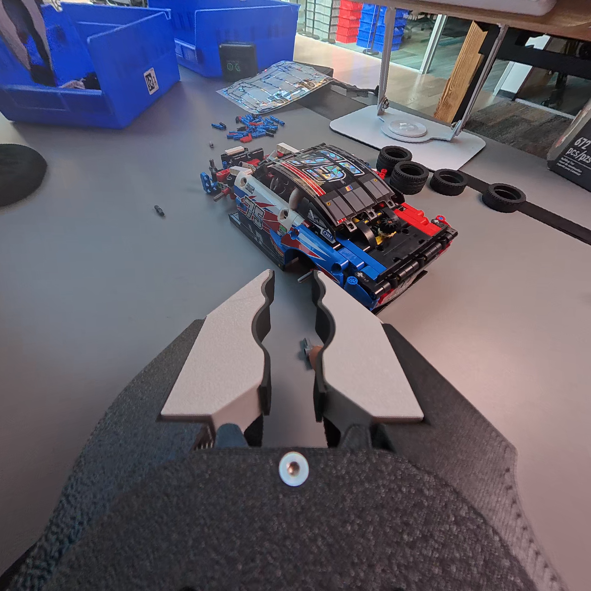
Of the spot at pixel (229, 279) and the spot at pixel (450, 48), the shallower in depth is the spot at pixel (229, 279).
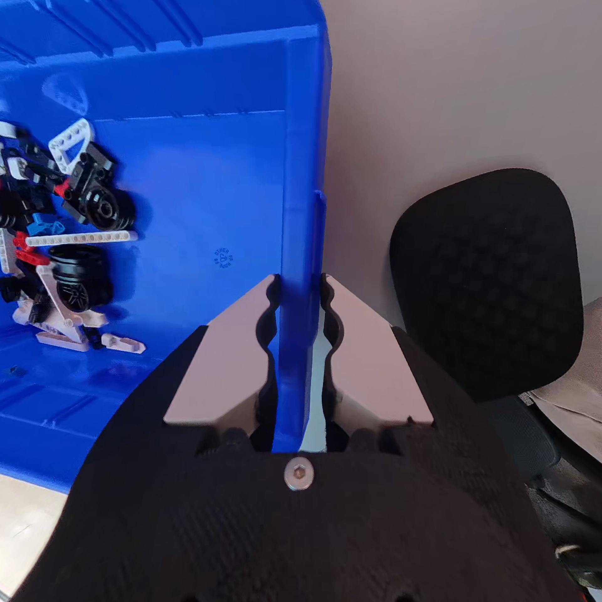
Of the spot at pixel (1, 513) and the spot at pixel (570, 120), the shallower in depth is the spot at pixel (570, 120).
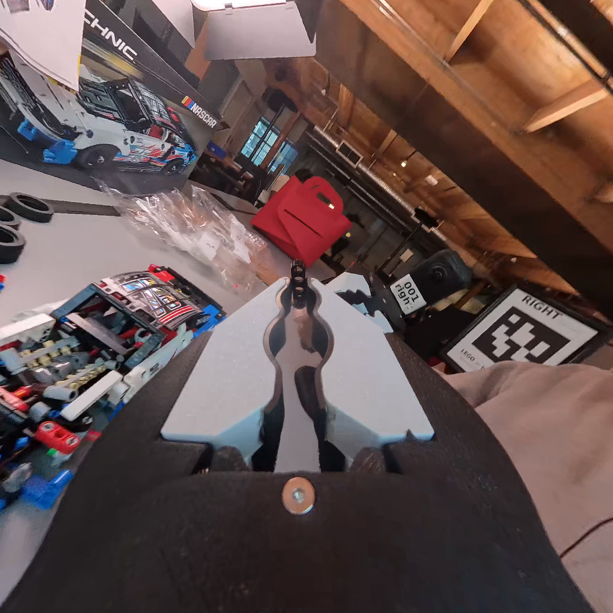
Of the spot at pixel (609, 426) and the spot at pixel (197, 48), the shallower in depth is the spot at pixel (609, 426).
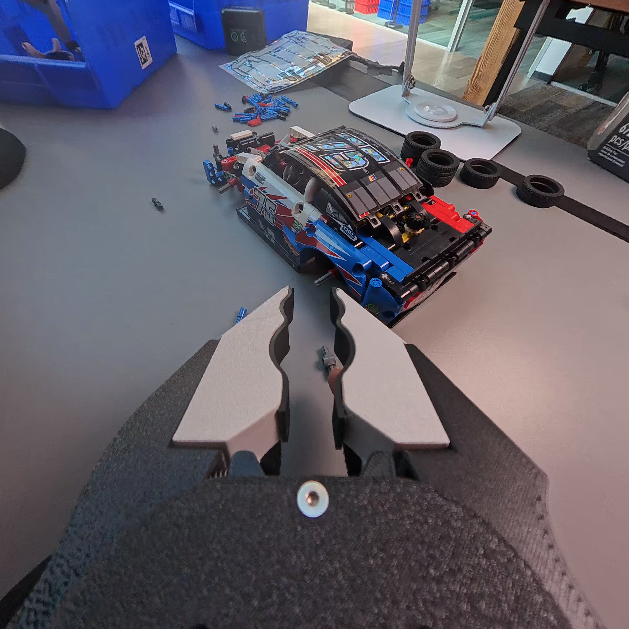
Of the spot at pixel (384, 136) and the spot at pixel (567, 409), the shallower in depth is the spot at pixel (567, 409).
